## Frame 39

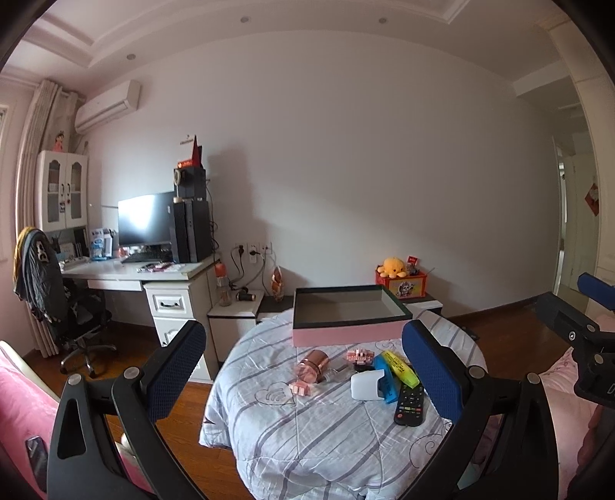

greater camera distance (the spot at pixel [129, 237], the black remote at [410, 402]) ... the spot at pixel [129, 237]
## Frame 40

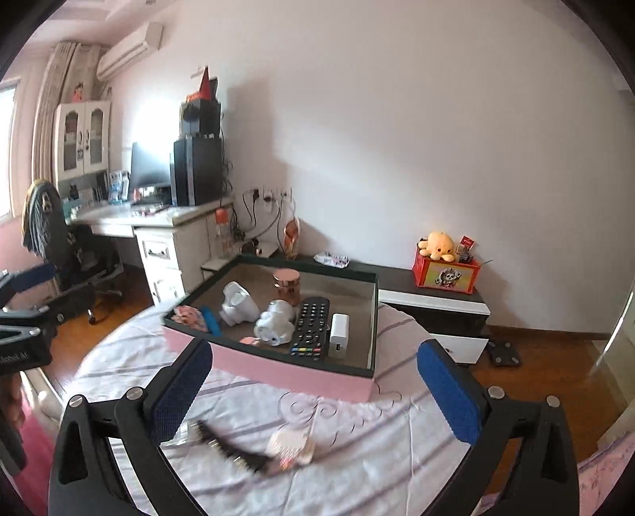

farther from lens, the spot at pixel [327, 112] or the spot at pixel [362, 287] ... the spot at pixel [327, 112]
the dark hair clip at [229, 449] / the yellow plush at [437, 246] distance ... 1.145 metres
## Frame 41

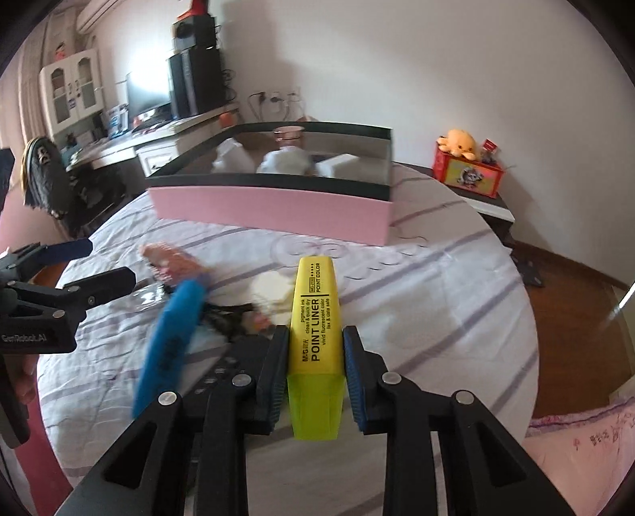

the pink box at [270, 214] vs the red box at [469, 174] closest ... the pink box
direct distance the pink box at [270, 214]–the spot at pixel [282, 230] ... 0.020 metres
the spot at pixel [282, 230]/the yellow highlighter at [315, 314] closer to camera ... the yellow highlighter at [315, 314]
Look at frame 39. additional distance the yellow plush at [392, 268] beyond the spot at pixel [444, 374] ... 1.384 metres
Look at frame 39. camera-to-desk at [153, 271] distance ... 1.113 metres
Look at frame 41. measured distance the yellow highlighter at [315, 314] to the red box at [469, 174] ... 1.158 metres
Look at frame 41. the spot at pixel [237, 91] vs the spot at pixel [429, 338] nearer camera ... the spot at pixel [429, 338]
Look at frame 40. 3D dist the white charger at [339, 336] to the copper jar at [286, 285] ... 0.141 metres
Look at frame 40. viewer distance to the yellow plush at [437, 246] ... 1.077 metres
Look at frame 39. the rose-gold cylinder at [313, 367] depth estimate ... 0.375 metres
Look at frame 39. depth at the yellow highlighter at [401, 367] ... 0.350 metres
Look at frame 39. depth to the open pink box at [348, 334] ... 0.496 metres
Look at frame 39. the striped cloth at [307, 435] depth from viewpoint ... 0.257 metres
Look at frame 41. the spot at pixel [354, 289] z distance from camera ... 0.180 metres
